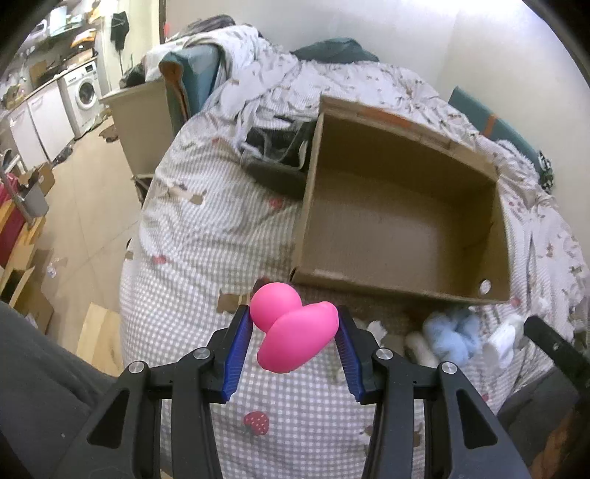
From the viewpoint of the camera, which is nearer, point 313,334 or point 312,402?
point 313,334

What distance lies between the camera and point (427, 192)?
1.012 feet

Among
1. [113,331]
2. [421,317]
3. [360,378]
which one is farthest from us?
[113,331]

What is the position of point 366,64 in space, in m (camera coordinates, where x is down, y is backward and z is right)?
(-1.130, -0.983, 0.451)

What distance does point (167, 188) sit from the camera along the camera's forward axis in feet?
1.065

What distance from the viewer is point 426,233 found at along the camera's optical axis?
300 millimetres

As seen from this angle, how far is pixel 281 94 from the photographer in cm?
63.7

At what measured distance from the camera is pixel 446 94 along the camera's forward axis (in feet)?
3.478

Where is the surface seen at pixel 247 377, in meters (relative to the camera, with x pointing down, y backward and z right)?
(0.115, -0.181, -0.040)

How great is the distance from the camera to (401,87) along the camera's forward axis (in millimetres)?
956

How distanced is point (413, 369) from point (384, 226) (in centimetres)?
25.9

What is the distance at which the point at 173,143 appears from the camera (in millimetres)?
393

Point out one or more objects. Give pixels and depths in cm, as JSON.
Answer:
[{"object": "beige bin", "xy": [143, 125], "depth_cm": 60.1}, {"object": "pink soft toy", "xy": [295, 337], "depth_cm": 8.2}, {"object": "open cardboard box", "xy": [398, 228], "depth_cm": 29.9}]

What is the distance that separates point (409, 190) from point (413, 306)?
178 millimetres

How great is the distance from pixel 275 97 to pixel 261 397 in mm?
760

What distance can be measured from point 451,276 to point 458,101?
150.2cm

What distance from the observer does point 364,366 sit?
7.0cm

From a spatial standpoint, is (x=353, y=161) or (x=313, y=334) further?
(x=353, y=161)
